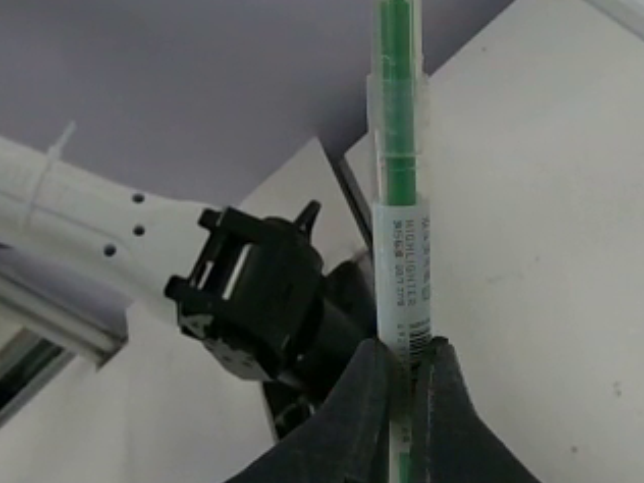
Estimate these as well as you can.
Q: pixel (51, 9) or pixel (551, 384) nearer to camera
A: pixel (551, 384)
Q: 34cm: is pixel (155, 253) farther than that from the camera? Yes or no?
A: yes
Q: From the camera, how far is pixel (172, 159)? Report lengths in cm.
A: 77.1cm
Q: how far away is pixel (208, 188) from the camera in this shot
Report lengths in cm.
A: 79.4cm
